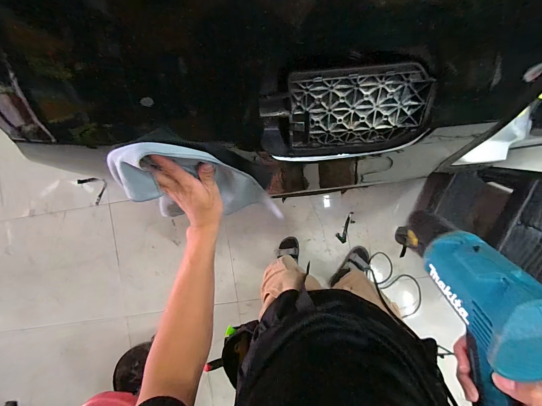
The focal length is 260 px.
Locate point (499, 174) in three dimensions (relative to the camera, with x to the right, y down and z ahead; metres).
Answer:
(0.888, -0.112, 1.028)

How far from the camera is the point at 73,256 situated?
1495 mm

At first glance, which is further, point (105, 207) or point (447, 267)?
point (105, 207)

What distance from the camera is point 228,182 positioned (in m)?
0.40

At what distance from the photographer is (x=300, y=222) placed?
131.8 cm

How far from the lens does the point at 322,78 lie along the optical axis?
259 millimetres

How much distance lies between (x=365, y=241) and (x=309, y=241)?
0.907ft

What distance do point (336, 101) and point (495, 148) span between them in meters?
0.61

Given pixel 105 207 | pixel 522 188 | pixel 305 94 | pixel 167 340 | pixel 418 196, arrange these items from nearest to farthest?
pixel 305 94 < pixel 167 340 < pixel 522 188 < pixel 418 196 < pixel 105 207

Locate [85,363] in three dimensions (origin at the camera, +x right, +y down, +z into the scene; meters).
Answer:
(-1.019, 0.885, 1.453)

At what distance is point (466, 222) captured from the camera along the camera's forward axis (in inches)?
43.64

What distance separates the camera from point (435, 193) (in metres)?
1.13

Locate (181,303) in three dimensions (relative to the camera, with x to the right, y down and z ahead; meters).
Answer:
(-0.125, 0.139, 0.368)

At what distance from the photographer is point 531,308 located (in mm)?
208

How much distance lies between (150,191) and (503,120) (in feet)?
1.49

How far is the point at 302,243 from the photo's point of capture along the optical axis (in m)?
1.32

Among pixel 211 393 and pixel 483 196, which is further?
pixel 483 196

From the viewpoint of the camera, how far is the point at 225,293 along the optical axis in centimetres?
135.3

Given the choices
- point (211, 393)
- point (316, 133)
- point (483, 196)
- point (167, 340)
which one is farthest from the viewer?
point (483, 196)

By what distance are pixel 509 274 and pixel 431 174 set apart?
1031mm

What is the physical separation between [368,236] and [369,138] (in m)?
1.08

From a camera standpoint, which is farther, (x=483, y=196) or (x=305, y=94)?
(x=483, y=196)

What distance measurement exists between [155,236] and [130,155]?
1.24m
